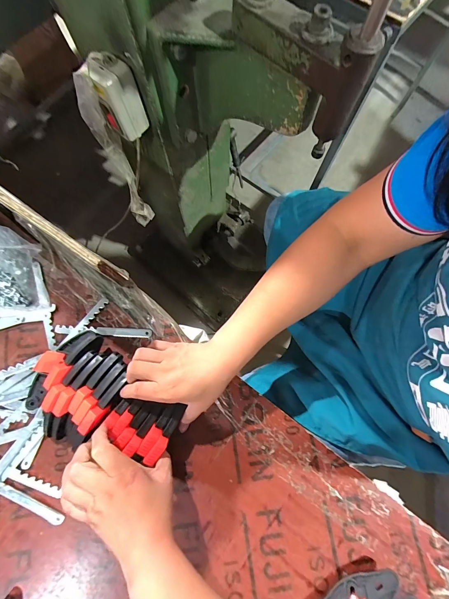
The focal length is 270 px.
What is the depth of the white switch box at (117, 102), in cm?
44.1
